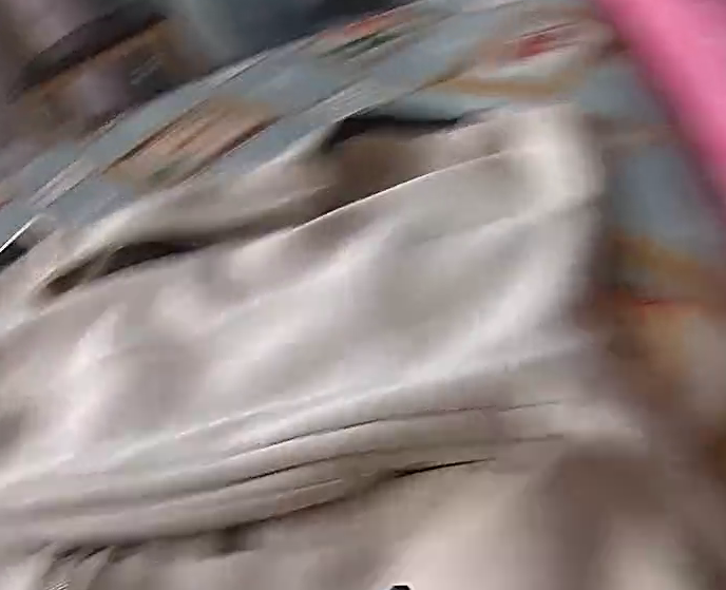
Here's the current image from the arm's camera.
Checking point (14, 110) against point (680, 349), the one with less depth is point (680, 349).
The distance between the lens and point (64, 11) is 1643 millimeters.
The range offset of point (115, 6) beyond point (394, 217) is 1512 millimeters.
Taking point (17, 529) as the reference, point (586, 176) is farther away by 64 millimeters.
The real-world distance between point (14, 110) and point (115, 6) is approximately 470 millimeters.
The 3D distance between point (680, 349) and point (17, 529) comes to 290 millimeters.
